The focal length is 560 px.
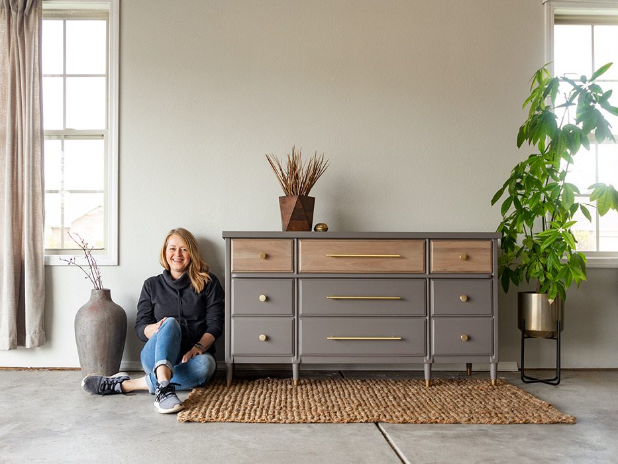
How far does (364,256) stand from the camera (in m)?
3.17

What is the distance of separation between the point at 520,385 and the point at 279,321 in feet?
4.77

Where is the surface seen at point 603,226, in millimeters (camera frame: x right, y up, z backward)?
(2002, 38, -3906)

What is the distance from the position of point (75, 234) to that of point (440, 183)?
2417 mm

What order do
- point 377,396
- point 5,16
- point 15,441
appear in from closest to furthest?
1. point 15,441
2. point 377,396
3. point 5,16

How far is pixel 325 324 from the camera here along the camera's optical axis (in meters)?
3.14

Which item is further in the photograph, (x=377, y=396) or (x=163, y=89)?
(x=163, y=89)

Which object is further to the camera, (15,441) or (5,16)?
(5,16)

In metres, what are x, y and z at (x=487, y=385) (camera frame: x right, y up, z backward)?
(1.00, -0.86, -3.21)

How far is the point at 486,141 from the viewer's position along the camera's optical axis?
147 inches

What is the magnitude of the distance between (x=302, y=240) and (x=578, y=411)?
1608 millimetres

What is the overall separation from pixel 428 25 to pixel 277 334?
2.24 m

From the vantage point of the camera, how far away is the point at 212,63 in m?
3.64

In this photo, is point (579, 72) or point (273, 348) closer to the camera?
point (273, 348)

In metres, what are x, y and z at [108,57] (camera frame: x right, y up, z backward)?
(-1.30, 1.14, -3.63)

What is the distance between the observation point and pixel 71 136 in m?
3.66

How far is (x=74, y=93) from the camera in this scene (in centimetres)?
368

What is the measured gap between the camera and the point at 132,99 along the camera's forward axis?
3.61 metres

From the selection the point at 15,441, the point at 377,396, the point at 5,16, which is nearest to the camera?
the point at 15,441

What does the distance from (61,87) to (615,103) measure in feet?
12.1

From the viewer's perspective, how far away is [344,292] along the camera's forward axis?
10.4ft

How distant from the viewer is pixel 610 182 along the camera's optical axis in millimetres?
3886

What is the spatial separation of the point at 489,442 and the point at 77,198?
2858 mm
